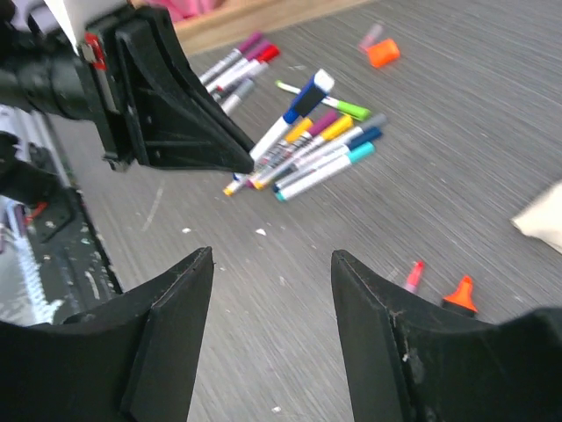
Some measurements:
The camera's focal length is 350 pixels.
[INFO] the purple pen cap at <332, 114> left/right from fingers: Right 7.0 cm.
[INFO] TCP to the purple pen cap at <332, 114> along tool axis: 27.9 cm.
